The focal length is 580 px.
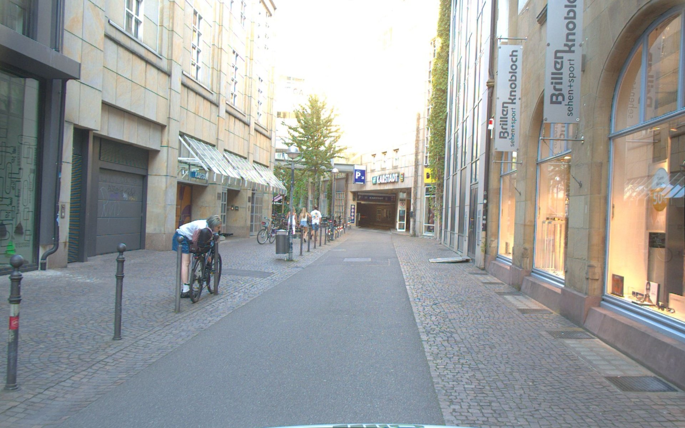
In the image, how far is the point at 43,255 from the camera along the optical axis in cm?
1205

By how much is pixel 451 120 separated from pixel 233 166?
10.5 meters

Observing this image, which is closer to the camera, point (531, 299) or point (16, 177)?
point (531, 299)

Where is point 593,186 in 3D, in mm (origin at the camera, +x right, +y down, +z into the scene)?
(3359, -310, 7897)

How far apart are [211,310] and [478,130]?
1202cm

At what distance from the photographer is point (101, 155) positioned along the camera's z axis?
51.2 ft

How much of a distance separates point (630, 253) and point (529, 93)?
502 cm

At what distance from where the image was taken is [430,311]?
8.89 meters

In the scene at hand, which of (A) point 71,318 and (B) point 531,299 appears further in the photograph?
(B) point 531,299

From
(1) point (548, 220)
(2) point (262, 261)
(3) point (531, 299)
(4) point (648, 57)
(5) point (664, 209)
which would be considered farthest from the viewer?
(2) point (262, 261)

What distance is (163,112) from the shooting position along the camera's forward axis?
18252 mm

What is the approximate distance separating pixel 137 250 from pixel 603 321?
1462 centimetres

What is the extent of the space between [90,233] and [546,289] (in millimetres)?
11269

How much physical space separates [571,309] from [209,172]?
18089 mm

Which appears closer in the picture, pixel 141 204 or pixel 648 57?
pixel 648 57

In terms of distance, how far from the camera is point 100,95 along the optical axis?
46.3 feet

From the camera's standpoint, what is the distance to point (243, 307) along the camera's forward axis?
9.06 metres

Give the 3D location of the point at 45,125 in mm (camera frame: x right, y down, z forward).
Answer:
(-6262, -1689, 11933)

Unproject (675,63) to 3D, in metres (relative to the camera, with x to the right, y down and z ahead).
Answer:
(4.23, -1.81, 7.44)

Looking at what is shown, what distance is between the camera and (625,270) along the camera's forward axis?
25.6ft

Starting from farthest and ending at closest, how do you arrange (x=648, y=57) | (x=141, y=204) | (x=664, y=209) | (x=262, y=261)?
(x=141, y=204) → (x=262, y=261) → (x=648, y=57) → (x=664, y=209)

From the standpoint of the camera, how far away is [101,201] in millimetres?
16016

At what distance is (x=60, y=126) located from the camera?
39.9ft
